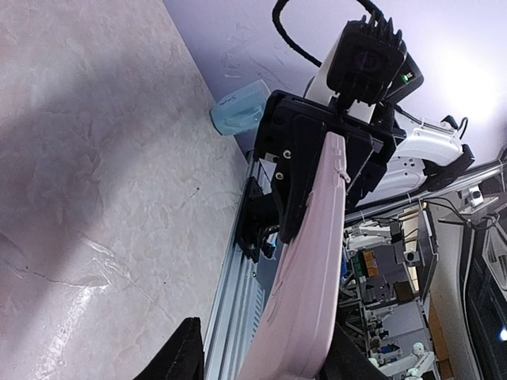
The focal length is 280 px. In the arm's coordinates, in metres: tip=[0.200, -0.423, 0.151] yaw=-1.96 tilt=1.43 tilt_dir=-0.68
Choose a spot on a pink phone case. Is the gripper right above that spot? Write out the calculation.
Pink phone case: pixel (289, 348)
Where the gripper would land: (62, 337)
Offset right in the image ~ -0.016 m (as if seen from straight overhead; perspective puts the point's pixel right of the landing spot)
Offset up in the image ~ -0.014 m
Image right, in the arm's axes = (cos(yaw), sin(yaw)) = (cos(-1.96), sin(-1.96)) = (-0.379, -0.925)
Image up, in the arm's axes = (-sin(yaw), cos(yaw)) = (0.925, -0.379)
Move = offset right * image right + offset up * image up = -0.016 * (-0.379, -0.925) + (-0.014) * (0.925, -0.379) = (-0.007, 0.020) m
Target = tip + move = (0.200, -0.423) + (-0.007, 0.020) = (0.193, -0.403) m
Distance to move = sqrt((-0.007)**2 + 0.020**2) = 0.021 m
Lined up (within 0.02 m)? 0.021 >= 0.02, so no
